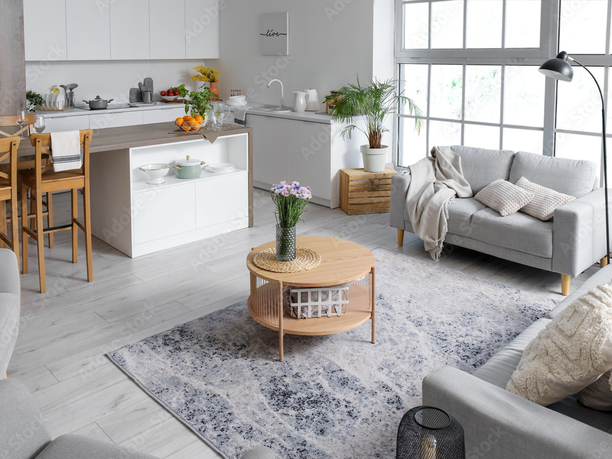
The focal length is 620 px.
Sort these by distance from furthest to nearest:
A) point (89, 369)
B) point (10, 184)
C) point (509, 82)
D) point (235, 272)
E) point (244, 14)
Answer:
point (244, 14) > point (509, 82) > point (235, 272) > point (10, 184) > point (89, 369)

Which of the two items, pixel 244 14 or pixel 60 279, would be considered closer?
pixel 60 279

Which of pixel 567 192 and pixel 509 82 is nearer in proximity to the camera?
pixel 567 192

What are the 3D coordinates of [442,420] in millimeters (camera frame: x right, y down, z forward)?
(368, 515, 1681)

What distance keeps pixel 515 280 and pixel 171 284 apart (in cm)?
227

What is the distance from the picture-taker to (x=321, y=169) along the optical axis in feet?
19.1

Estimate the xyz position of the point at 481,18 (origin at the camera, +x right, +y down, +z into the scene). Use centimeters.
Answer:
(147, -176, 522)

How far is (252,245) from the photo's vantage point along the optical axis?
4774mm

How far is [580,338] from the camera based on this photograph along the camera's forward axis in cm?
181

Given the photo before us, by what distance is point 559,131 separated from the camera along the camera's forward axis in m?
4.89

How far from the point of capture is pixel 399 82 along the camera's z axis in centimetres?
600

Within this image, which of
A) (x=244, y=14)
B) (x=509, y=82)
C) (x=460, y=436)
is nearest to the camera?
(x=460, y=436)

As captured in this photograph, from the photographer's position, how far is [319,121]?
18.8 ft

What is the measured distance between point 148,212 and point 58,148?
3.01 feet

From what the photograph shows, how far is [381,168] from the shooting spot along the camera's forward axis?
5.70 m

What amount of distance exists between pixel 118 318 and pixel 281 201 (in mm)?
1214

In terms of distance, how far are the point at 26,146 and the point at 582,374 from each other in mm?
3519

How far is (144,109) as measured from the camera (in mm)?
6653

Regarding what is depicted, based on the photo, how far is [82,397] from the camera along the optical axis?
2.74 m

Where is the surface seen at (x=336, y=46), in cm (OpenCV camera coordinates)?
(30, -179, 606)

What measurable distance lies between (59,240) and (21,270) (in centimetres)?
64

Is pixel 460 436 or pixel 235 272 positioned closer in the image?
pixel 460 436

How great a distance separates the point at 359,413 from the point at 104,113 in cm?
472
